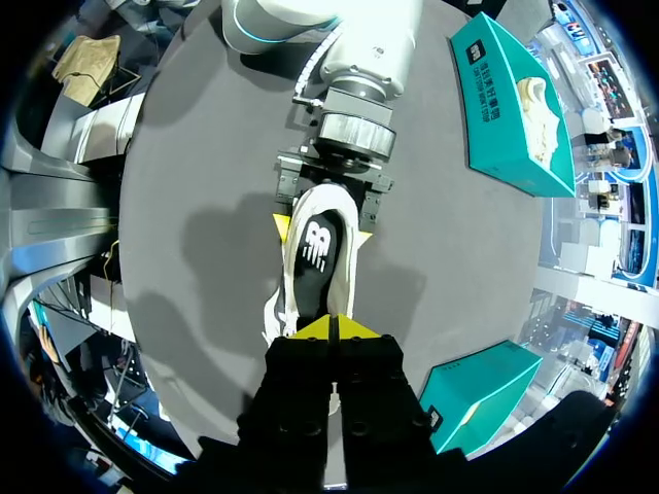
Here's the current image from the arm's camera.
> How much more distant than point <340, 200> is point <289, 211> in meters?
0.037
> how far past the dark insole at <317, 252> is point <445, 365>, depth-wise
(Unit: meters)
0.101
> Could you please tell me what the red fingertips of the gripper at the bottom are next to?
The gripper's fingertips are actually yellow, not red, and they are next to a shoe.
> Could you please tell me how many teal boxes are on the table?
There are two teal boxes on the table.
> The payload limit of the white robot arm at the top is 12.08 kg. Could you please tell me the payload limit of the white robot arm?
The white robot arm's payload limit is 12.08 kg.
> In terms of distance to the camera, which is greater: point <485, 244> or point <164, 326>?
point <485, 244>
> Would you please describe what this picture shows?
A gripper with yellow fingertips reaches toward a shoe on a grey table, with a white robot arm opposite it, boxes to the right and a cluttered workspace around.
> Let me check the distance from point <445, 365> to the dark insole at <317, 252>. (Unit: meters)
0.380
